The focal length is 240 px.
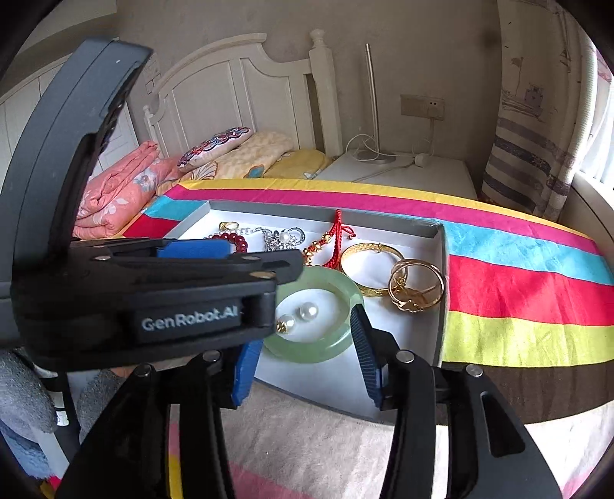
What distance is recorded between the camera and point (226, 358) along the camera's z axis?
0.07m

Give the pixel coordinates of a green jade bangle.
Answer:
(341,345)

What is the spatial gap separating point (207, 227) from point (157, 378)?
25.7cm

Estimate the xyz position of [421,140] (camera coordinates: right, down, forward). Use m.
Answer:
(0.455, -0.456, 0.801)

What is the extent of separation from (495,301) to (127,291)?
0.760 feet

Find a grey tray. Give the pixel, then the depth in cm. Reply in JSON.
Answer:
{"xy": [442, 264], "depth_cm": 16.0}

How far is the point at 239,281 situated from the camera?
6.7cm

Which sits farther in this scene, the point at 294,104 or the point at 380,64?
the point at 294,104

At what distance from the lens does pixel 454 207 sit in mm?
264

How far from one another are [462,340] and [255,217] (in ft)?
0.83

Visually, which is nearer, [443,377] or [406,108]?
[443,377]

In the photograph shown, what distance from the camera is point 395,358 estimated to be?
72mm

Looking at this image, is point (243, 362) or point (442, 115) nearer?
point (243, 362)

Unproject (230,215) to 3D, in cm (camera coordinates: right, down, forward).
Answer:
(-10.3, -5.0, 29.5)

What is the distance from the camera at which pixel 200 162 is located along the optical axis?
2.773 ft

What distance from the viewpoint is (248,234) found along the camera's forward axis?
0.875ft

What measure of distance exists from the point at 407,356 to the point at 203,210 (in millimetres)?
303

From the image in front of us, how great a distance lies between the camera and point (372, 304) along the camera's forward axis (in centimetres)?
17.3

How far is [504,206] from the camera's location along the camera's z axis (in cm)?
48.1
